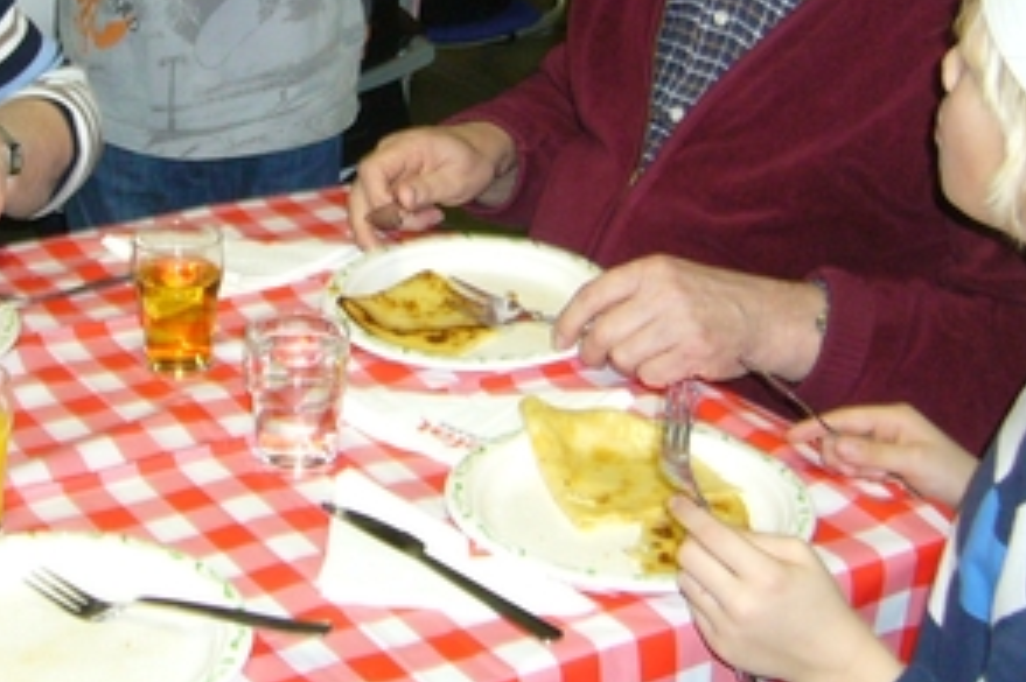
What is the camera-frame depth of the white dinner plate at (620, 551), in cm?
148.3
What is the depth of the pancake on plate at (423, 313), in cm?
184.2
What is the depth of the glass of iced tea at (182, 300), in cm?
177.9
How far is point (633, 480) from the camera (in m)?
1.543
